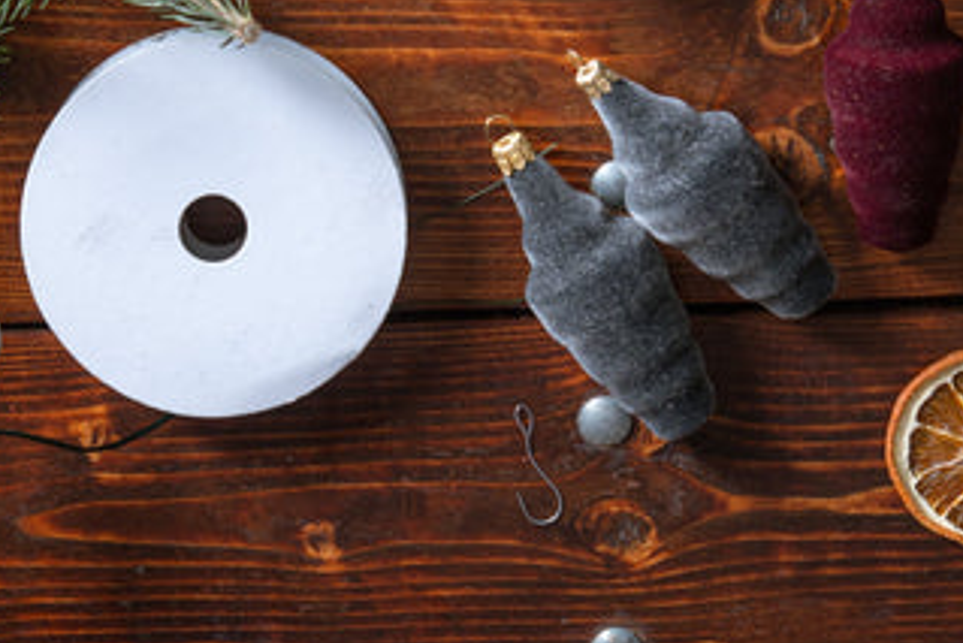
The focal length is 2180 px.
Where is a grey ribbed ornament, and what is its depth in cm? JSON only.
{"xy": [605, 297], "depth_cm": 59.5}
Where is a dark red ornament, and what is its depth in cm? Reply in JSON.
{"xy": [898, 92], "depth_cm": 58.4}
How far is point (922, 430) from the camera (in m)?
0.62
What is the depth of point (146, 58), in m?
0.60
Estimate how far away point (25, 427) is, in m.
0.64
